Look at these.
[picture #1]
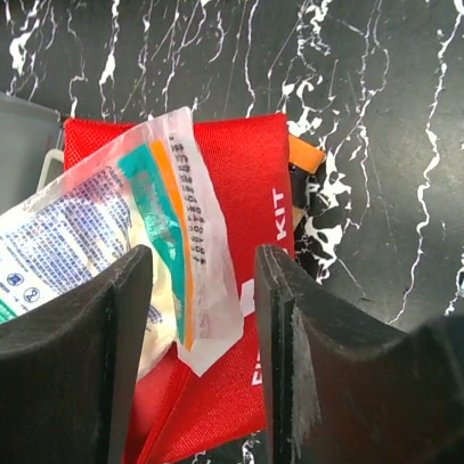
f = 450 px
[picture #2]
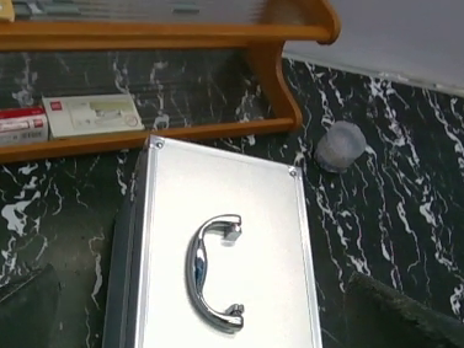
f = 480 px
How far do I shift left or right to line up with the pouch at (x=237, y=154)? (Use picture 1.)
right 0.6 inches
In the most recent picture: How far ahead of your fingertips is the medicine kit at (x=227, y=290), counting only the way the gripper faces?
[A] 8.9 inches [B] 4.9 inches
B
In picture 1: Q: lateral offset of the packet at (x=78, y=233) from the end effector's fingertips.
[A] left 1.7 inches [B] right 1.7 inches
A
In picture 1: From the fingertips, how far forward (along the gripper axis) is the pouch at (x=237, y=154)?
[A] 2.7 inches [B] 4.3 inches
A
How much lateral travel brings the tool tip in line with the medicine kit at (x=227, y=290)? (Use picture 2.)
right 0.7 inches
